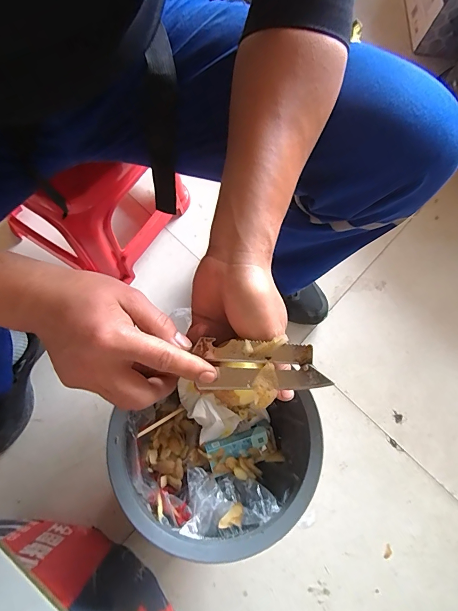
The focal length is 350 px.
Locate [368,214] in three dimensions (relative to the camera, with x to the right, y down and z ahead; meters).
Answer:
(0.142, -0.093, 0.361)

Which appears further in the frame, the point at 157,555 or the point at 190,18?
the point at 157,555

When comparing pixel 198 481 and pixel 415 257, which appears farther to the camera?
pixel 415 257

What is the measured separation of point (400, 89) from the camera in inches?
11.87

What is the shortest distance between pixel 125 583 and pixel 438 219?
3.302ft

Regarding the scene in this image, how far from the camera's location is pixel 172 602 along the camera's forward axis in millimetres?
628

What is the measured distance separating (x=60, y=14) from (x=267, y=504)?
0.573 m

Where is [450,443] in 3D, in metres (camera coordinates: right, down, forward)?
(0.468, 0.292, 0.749)

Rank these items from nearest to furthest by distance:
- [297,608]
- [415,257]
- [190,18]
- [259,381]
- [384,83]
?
[259,381] → [384,83] → [190,18] → [297,608] → [415,257]

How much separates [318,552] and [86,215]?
732 mm

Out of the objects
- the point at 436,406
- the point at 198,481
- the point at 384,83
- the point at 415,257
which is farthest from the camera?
the point at 415,257

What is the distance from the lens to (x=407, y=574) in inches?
26.25

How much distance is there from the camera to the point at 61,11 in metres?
0.319

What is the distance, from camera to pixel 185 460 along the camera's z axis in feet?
1.733

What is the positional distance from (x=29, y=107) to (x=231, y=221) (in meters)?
0.249

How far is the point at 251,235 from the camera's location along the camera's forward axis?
0.277 m

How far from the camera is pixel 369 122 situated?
1.028 feet

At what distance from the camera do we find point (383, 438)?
2.420 ft

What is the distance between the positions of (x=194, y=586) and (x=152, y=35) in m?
0.831

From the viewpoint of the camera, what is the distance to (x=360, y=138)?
1.059 ft

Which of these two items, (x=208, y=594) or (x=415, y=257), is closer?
(x=208, y=594)

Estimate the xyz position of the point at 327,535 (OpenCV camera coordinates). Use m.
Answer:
(0.190, 0.442, 0.682)

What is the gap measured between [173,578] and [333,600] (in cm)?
29.6
